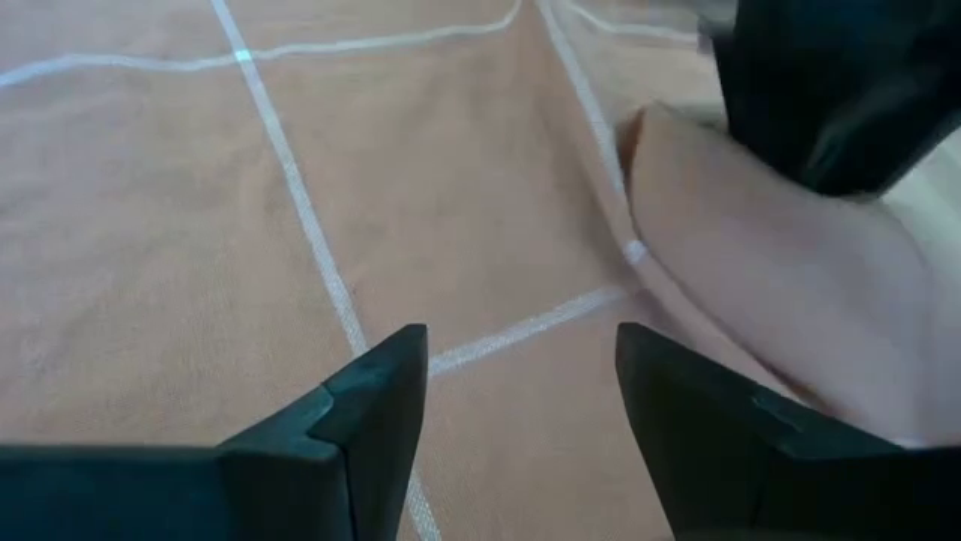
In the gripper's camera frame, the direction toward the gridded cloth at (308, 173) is up.
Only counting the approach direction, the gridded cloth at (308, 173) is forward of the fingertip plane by 108 mm.
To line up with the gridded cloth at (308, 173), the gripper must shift left.
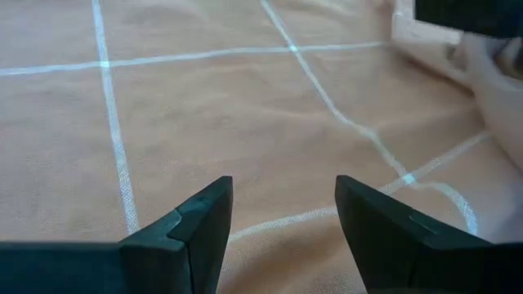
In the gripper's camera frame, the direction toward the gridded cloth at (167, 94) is up.
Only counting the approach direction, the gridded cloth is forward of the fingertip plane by 112 mm.
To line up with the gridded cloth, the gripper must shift left.
